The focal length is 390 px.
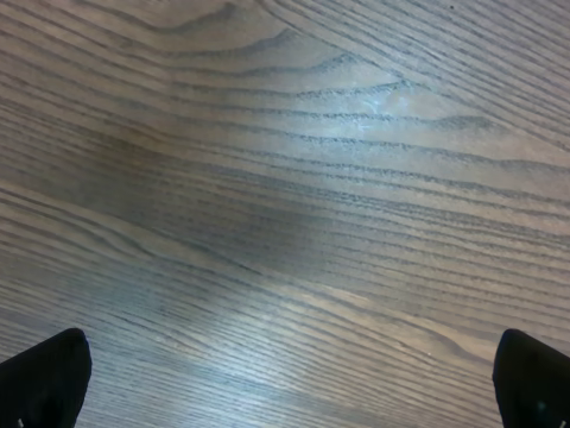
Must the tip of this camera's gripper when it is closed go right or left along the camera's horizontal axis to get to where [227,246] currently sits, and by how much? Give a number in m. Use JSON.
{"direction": "left", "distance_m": 0.031}

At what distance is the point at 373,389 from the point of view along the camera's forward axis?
0.247m

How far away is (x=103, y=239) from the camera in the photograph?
0.681 ft

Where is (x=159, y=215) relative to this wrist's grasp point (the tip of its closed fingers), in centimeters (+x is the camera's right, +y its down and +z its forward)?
(-6.6, -3.3, 11.2)

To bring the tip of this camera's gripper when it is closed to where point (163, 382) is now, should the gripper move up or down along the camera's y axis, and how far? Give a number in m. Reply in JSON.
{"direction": "down", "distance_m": 0.067}

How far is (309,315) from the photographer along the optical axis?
230 millimetres

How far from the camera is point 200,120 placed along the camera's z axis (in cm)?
19.8

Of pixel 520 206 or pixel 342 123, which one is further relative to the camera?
pixel 520 206

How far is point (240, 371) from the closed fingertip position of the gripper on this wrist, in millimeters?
155

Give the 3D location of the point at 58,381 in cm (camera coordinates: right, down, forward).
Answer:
(-5.0, 3.7, 8.4)

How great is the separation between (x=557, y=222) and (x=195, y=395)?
0.244 metres

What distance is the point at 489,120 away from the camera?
0.212 m

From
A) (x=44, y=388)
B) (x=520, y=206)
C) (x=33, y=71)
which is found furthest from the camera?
(x=520, y=206)

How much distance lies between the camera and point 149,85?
19.1cm

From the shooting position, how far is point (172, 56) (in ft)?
0.622

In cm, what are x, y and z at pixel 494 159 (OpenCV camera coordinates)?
(11.9, -3.1, 21.8)

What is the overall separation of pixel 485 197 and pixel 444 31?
0.310 ft

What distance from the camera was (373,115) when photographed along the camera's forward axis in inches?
8.08

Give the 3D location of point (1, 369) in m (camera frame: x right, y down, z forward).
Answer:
(-0.054, 0.030, 0.073)

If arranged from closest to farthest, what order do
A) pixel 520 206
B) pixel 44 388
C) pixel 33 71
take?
pixel 44 388 < pixel 33 71 < pixel 520 206

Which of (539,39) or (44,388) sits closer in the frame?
(44,388)

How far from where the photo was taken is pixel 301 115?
20.2 cm

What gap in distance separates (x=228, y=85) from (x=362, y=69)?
7.0 cm

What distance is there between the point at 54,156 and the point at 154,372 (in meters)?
0.135

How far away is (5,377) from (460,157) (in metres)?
0.217

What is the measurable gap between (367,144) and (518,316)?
151 mm

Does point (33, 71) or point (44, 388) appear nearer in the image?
point (44, 388)
